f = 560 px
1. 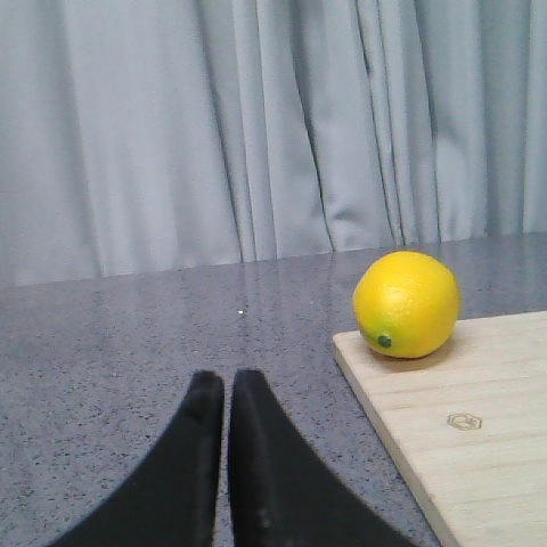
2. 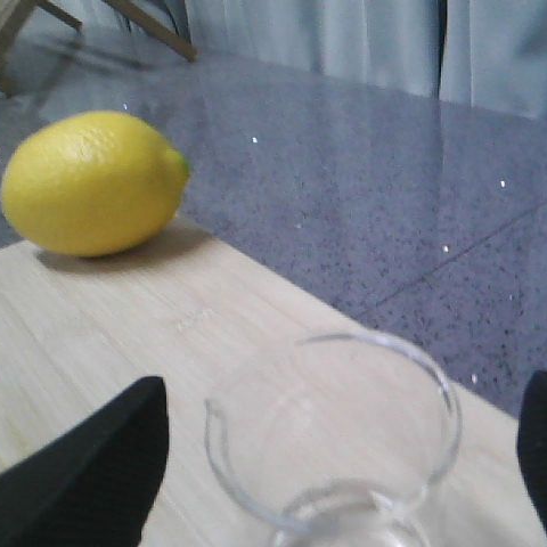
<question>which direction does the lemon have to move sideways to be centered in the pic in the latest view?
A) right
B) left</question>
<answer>A) right</answer>
